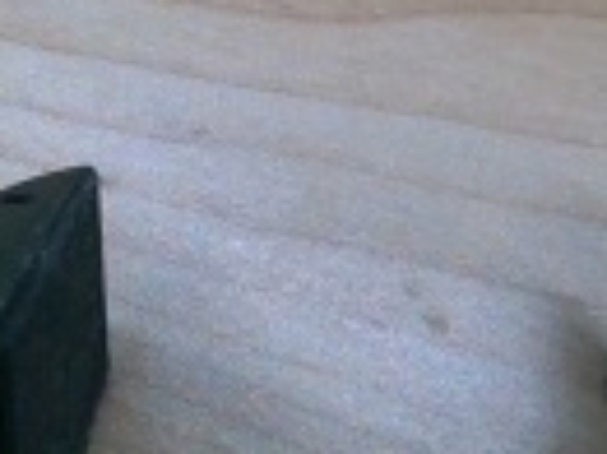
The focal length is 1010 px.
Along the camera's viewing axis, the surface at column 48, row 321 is 3.1 inches out.
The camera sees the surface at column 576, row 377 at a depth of 4.4 inches.
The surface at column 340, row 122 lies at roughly 4.9 inches from the camera.
